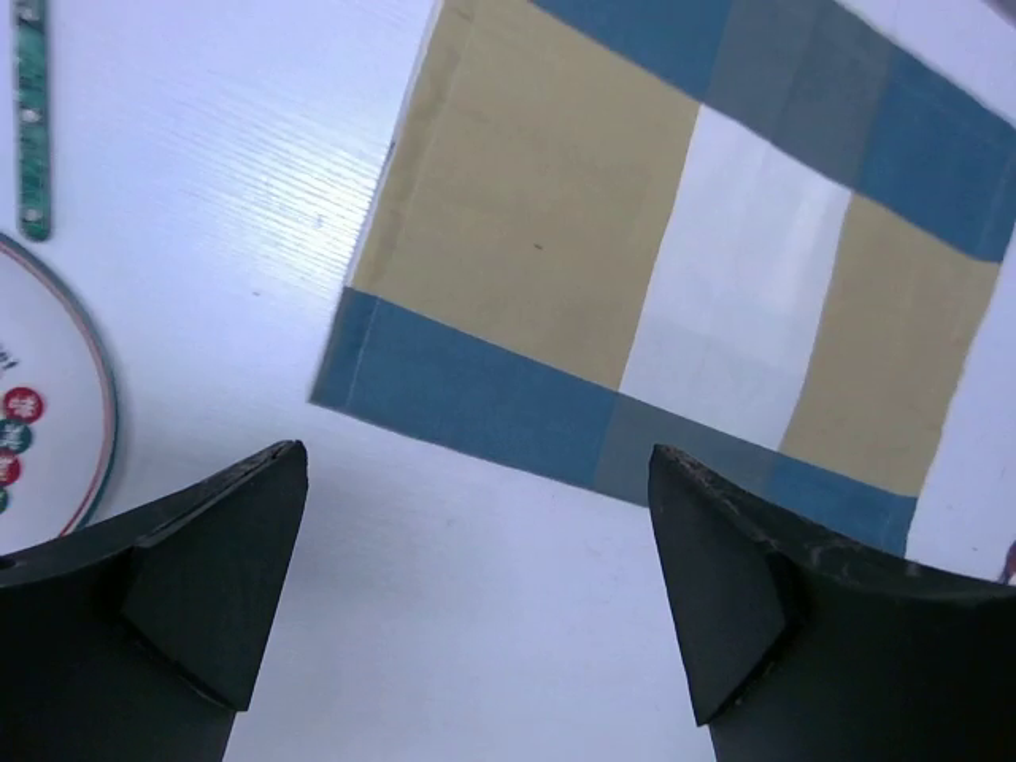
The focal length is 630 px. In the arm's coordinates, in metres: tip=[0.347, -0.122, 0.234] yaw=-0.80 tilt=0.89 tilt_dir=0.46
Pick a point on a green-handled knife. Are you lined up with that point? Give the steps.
Green-handled knife: pixel (37, 226)
Going straight down, the gripper lands at: (357, 396)
Offset right in the image ≈ -0.150 m
Offset up in the image ≈ 0.086 m
Image right, in the arm's axes = (cos(yaw), sin(yaw)) = (cos(-0.80), sin(-0.80)) = (0.697, -0.717)
Image up, in the arm's axes = (-sin(yaw), cos(yaw)) = (0.717, 0.697)
Move = offset right × image right + offset up × image up = -0.150 × (0.697, -0.717) + 0.086 × (0.717, 0.697) = (-0.043, 0.167) m
Goal = tip + move = (0.347, -0.122) + (-0.043, 0.167) = (0.304, 0.045) m
Distance to move = √((-0.043)² + 0.167²) = 0.172 m
Lined up (within 0.02 m)? 0.172 ≥ 0.02, so no
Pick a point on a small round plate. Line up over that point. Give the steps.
Small round plate: pixel (57, 389)
Going straight down, the gripper lands at: (357, 396)
Offset right in the image ≈ -0.147 m
Offset up in the image ≈ 0.006 m
Image right, in the arm's axes = (cos(yaw), sin(yaw)) = (cos(-0.80), sin(-0.80)) = (0.697, -0.717)
Image up, in the arm's axes = (-sin(yaw), cos(yaw)) = (0.717, 0.697)
Move = offset right × image right + offset up × image up = -0.147 × (0.697, -0.717) + 0.006 × (0.717, 0.697) = (-0.098, 0.110) m
Goal = tip + move = (0.347, -0.122) + (-0.098, 0.110) = (0.249, -0.012) m
Distance to move = √((-0.098)² + 0.110²) = 0.147 m
Lined up before the move (within 0.02 m)? 0.147 ≥ 0.02, so no
